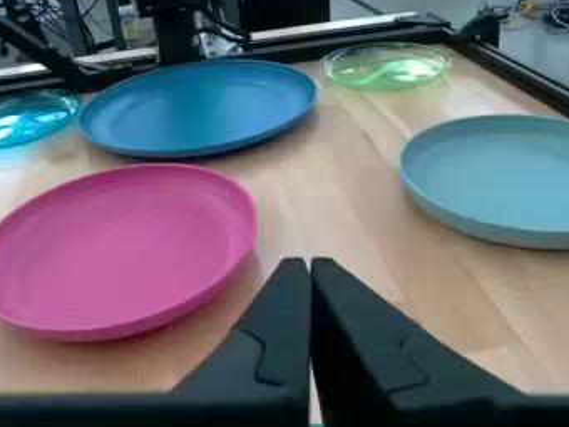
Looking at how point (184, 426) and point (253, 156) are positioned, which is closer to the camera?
point (184, 426)

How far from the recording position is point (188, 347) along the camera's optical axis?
31.3cm

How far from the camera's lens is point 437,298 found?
0.335 metres

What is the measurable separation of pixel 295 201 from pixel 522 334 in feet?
0.640

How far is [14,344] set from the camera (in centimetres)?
32.5

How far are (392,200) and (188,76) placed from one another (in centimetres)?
35.4

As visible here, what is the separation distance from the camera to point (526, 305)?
0.325 meters

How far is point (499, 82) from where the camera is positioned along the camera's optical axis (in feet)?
2.033

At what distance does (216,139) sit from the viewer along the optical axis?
53.5 centimetres

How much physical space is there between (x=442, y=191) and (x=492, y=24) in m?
0.385

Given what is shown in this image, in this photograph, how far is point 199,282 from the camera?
1.172ft

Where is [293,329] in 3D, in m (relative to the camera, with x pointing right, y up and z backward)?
(0.001, -0.016, -0.076)

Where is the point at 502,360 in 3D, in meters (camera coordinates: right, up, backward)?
(0.114, -0.077, -0.293)

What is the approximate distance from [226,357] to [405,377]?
0.021 m

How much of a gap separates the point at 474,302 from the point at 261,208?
177mm

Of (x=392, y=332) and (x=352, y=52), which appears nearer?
(x=392, y=332)

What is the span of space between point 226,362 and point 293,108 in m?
0.524

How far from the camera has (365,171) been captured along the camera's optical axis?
47.3 cm

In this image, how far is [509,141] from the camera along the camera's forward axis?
0.492 metres

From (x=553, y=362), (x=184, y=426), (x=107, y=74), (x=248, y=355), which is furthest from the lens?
(x=107, y=74)

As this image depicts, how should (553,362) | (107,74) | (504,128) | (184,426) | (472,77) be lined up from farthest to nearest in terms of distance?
(107,74), (472,77), (504,128), (553,362), (184,426)

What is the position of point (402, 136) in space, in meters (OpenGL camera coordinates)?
(0.111, 0.073, -0.525)

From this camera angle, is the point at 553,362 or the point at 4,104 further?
the point at 4,104
